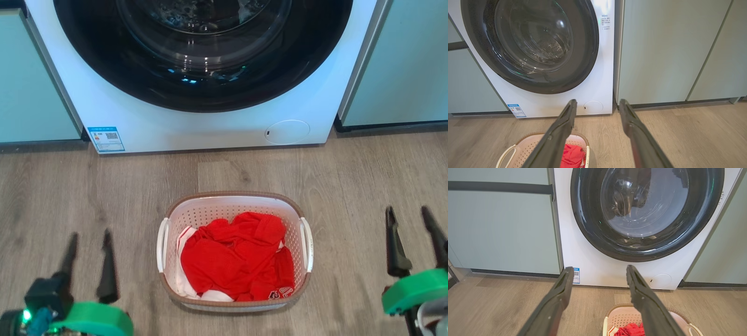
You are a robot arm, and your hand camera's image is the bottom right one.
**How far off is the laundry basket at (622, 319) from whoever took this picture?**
~51 centimetres.

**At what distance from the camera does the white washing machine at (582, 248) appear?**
~57 centimetres.

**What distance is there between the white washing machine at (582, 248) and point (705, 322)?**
~67 centimetres.

